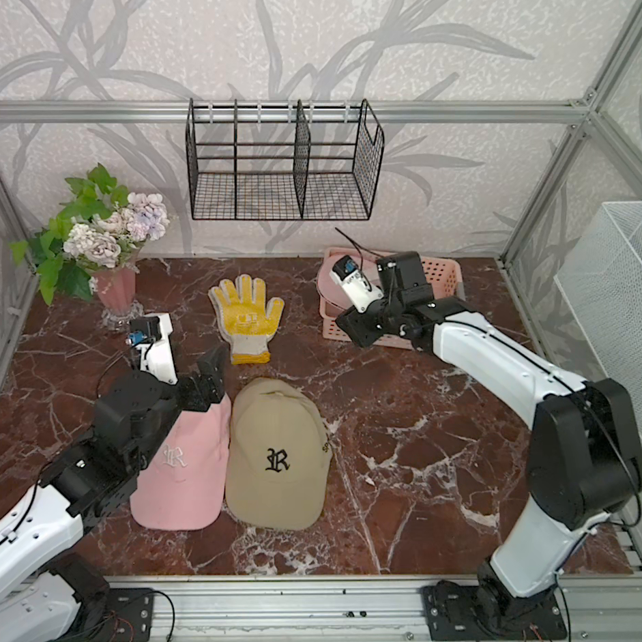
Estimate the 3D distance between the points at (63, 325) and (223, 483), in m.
0.503
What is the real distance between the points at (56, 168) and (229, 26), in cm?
47.4
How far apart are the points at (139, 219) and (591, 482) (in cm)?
74.5
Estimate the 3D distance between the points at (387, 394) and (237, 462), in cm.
33.1
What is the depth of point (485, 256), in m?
1.263
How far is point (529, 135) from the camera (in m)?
1.028
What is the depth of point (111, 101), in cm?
96.1
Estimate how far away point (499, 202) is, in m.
1.162
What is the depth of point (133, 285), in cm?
104.4
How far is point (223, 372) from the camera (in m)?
0.691
